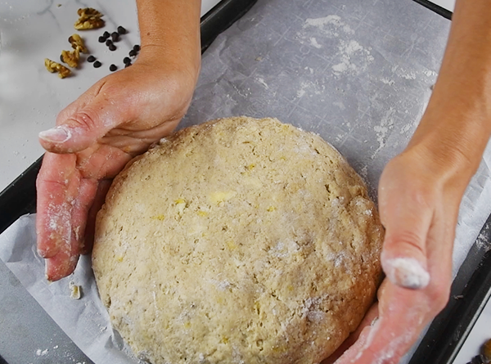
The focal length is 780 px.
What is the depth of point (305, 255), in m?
0.47
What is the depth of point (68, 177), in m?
0.48
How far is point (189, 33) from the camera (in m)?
0.55
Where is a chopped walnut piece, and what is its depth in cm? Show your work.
Pixel: (88, 19)
Opposite edges: (75, 22), (103, 15)
Size in pixels = sqrt((103 - 75)^2 + (22 - 15)^2) = 29 px
True size: about 2.4 cm
Depth = focal length * true size / size in pixels = 780 * 2.4 / 29 = 64.6 cm
